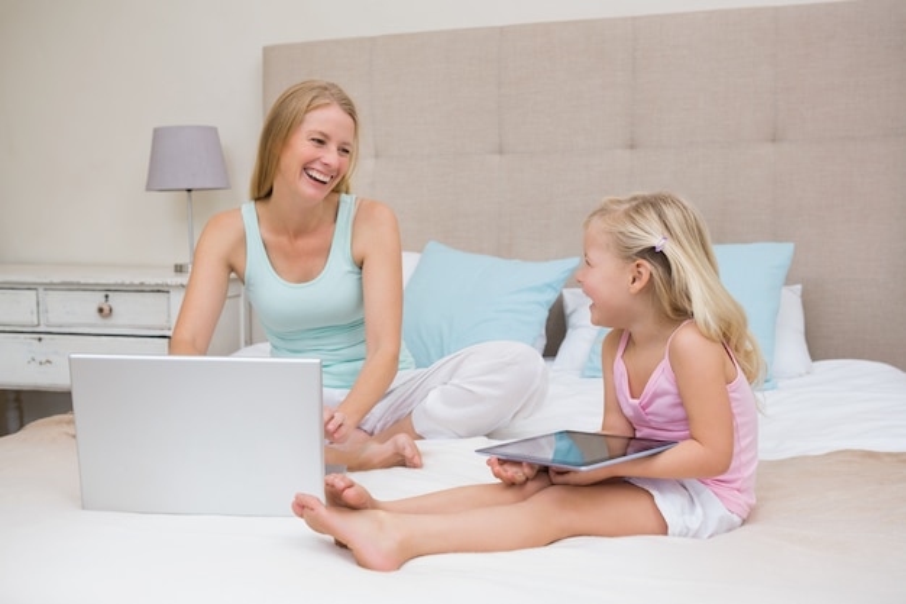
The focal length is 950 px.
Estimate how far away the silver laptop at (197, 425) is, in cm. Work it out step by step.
Edges: (75, 434), (323, 438)
Physical span ≈ 32.9 cm
Span in the image = √((323 − 75)² + (438 − 434)²) = 248 px
Distance from the camera = focal length × physical span / span in the image = 950 × 32.9 / 248 = 126.0 cm
